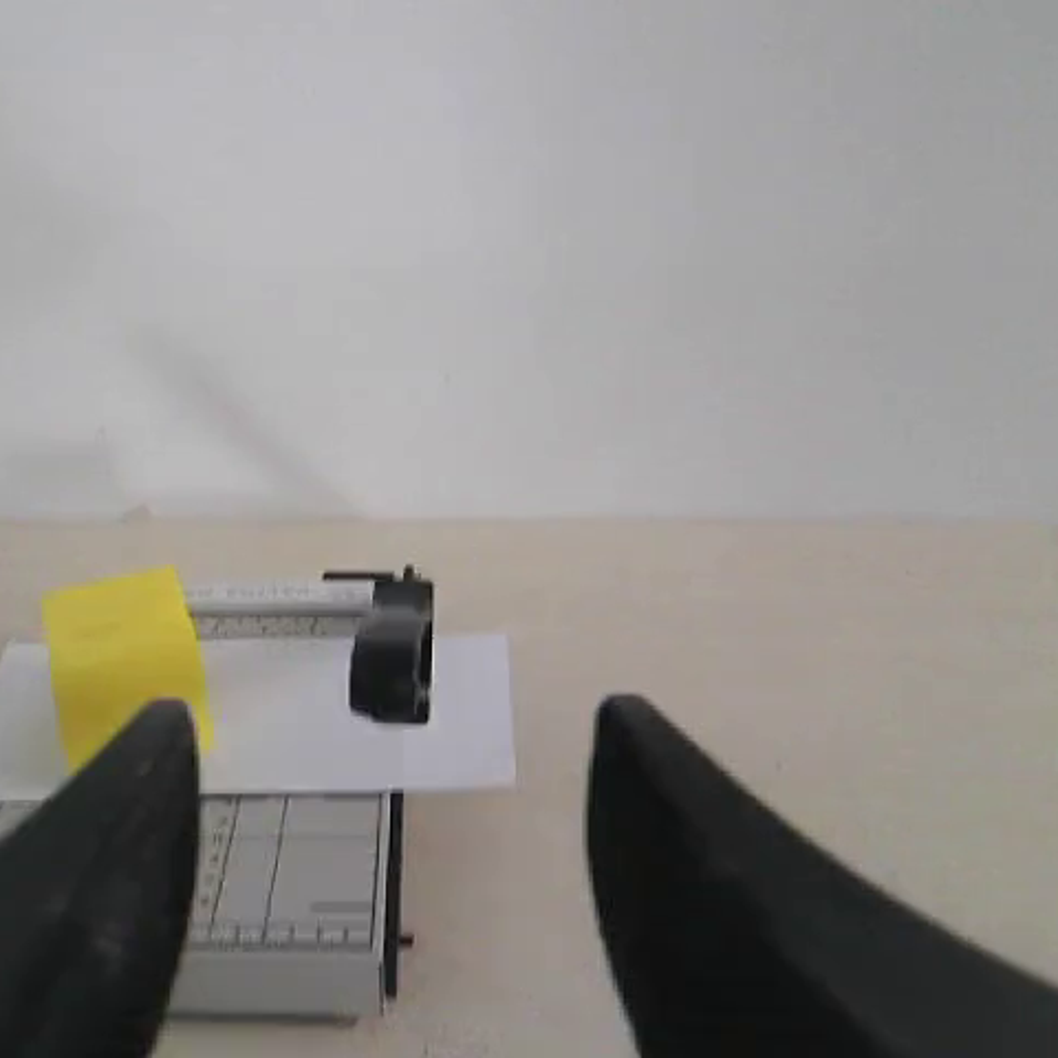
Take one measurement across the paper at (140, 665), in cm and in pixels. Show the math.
Actual size ≈ 6.0 cm
Edges: (50, 679), (199, 657)
Apparent size = √((199 − 50)² + (679 − 657)²) = 151 px
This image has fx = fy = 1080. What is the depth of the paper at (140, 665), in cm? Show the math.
Distance = focal length × actual size / apparent size = 1080 × 6.0 / 151 = 42.9 cm
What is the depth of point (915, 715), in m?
0.548
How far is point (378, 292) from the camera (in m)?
0.648
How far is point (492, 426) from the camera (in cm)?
69.1
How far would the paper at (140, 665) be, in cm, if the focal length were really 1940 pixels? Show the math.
Distance = focal length × actual size / apparent size = 1940 × 6.0 / 151 = 77.1 cm
